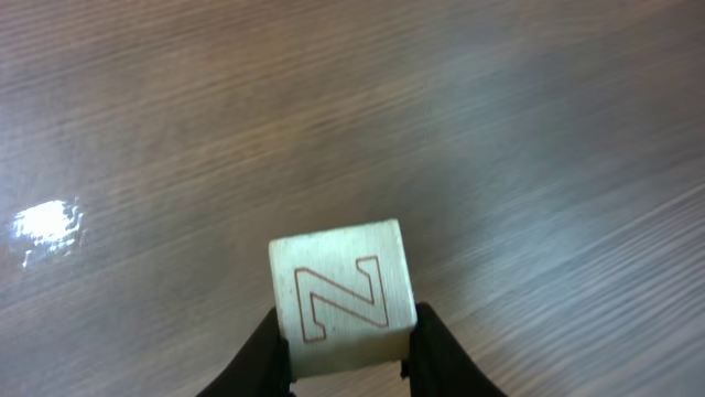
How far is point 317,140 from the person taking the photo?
0.519ft

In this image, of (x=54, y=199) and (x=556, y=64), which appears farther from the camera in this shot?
(x=556, y=64)

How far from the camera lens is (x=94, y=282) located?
0.465ft

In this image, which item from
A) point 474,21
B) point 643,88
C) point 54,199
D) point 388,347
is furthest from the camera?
point 643,88

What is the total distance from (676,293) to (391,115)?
0.256 metres

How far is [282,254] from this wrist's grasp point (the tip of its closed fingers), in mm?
30

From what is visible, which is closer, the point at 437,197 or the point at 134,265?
the point at 134,265

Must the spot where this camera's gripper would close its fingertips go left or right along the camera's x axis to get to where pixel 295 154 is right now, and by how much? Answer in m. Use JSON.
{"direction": "left", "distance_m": 0.024}

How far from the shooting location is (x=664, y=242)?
0.789 feet

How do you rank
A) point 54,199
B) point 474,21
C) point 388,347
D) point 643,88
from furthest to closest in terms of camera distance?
point 643,88 → point 474,21 → point 54,199 → point 388,347

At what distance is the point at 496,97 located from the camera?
0.181 meters

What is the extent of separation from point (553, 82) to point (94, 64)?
0.694 feet

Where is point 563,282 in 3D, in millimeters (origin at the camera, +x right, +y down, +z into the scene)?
(130, 52, 219)

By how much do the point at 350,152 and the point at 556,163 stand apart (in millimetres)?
122

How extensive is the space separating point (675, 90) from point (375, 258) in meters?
0.251

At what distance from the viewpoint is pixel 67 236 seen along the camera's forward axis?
0.136m

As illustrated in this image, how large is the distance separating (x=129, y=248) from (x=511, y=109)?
19.0 centimetres

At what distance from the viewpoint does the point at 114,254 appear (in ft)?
0.466

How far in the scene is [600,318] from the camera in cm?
23.6

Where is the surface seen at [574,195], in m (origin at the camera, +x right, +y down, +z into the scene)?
(0.130, -0.002, 0.209)

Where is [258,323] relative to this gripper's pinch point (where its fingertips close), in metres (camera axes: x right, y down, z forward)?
(-0.043, 0.024, 0.070)

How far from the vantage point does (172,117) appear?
140 millimetres

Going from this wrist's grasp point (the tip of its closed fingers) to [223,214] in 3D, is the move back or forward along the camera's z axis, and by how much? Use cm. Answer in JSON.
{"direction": "forward", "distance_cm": 5.7}

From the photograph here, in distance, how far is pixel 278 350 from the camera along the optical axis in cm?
7.4

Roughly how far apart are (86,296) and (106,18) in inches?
4.20

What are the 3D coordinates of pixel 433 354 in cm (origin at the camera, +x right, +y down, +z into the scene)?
(1.5, 3.0, 6.8)

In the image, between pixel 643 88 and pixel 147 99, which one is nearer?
pixel 147 99
